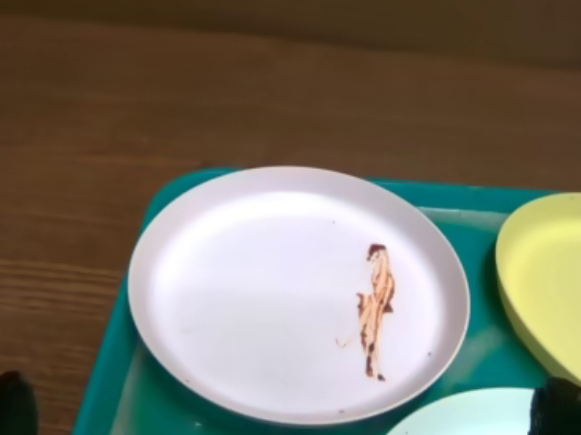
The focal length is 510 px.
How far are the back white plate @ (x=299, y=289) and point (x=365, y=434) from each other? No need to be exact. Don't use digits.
Nine centimetres.
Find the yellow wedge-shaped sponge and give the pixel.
Can't see any yellow wedge-shaped sponge.
